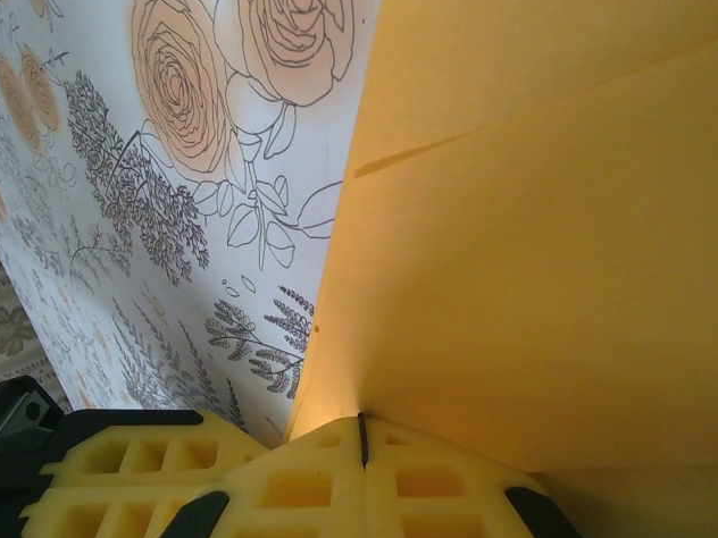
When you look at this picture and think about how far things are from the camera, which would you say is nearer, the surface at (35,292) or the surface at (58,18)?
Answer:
I'd say the surface at (58,18).
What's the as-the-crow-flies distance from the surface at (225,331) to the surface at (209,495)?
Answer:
About 6.9 centimeters, straight-line.
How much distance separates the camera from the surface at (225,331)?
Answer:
That's 12.7 centimeters.
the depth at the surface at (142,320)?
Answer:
It's roughly 18.2 centimeters from the lens.
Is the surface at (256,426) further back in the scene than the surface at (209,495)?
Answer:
Yes.
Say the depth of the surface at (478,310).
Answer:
Estimated at 6.2 centimeters.
